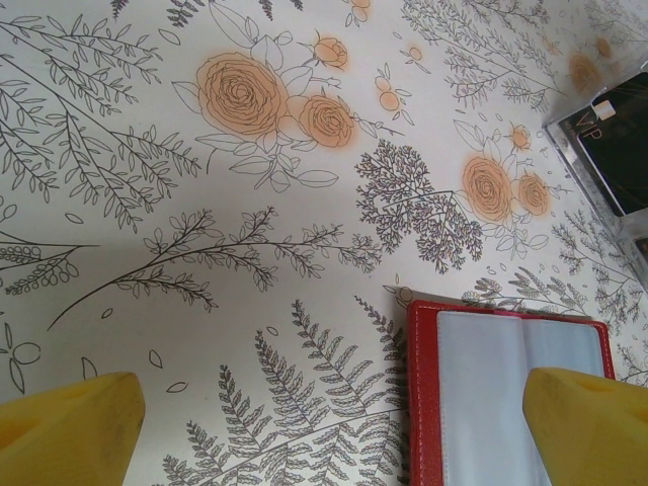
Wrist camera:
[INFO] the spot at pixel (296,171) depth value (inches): 6.9
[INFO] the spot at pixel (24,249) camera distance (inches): 4.9
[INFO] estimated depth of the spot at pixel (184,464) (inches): 5.2
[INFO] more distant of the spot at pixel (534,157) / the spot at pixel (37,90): spot at pixel (534,157)
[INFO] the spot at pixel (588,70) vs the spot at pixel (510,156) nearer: spot at pixel (510,156)
